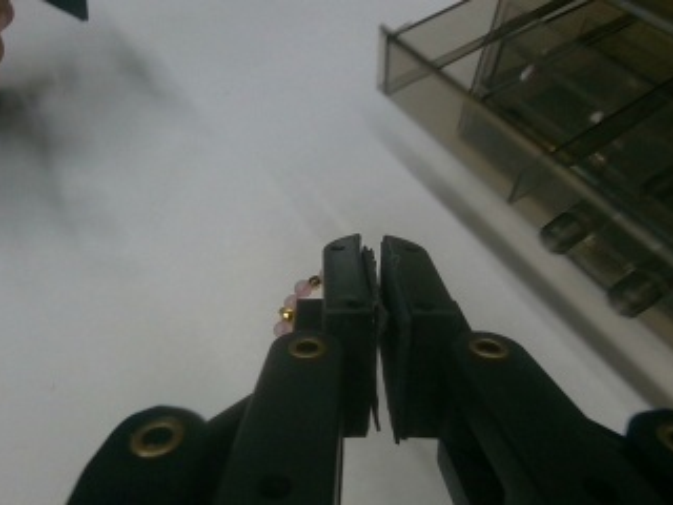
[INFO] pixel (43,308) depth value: 9 inches
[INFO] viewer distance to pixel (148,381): 8 inches
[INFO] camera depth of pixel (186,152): 11 inches
